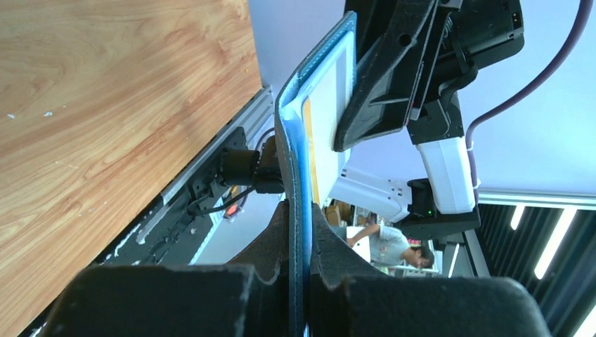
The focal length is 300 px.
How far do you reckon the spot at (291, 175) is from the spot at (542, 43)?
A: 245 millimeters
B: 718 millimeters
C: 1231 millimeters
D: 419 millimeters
B
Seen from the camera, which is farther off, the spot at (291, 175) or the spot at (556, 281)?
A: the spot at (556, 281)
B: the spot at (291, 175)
A
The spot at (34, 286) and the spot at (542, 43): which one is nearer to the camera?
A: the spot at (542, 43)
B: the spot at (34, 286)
B
